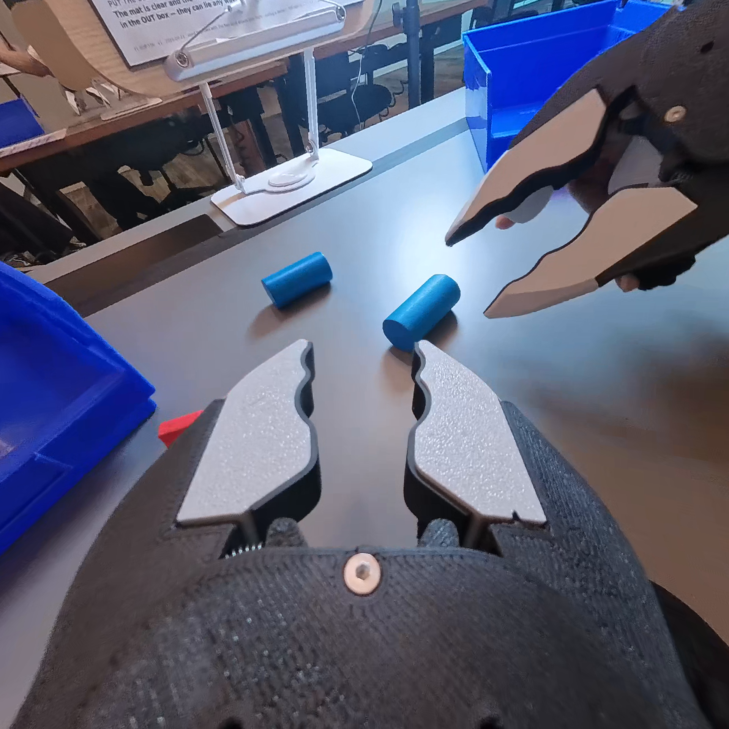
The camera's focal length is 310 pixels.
Q1. closest to cam between the dark table @ (552, 394) and the blue bin @ (51, 394)?
A1. the dark table

Q2. What's the depth of the point at (36, 99) in this frame? I need it in cm.
A2. roughly 169.5 cm

Q3. Roughly how far is the blue bin @ (51, 394) from the point at (36, 99) in the actual scene? I need it in cm.
A3. roughly 258.4 cm

Q4. If I drew a straight line from the point at (232, 323) to the dark table @ (552, 394), how long would it be? I need it in cm.
A4. roughly 26.8 cm

Q5. Work out how far the point at (93, 215) is from the camera's viewpoint. I need it in cm.
A5. roughly 263.9 cm

Q6. Roughly how much farther back than the point at (201, 239) is the point at (36, 95)? I need it in cm.
A6. roughly 130.2 cm

Q7. What's the camera depth reading for the point at (232, 323)? I need it in cm.
A7. roughly 28.9 cm

